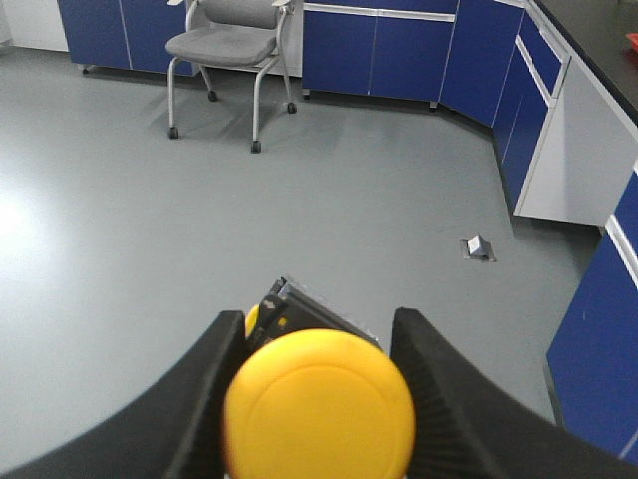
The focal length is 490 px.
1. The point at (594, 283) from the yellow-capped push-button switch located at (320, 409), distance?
1.21 m
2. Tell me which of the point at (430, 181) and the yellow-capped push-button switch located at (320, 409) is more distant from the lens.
The point at (430, 181)
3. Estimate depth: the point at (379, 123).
2.74 m
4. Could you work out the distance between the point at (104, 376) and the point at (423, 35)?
2.22 m
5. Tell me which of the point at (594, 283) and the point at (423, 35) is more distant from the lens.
The point at (423, 35)
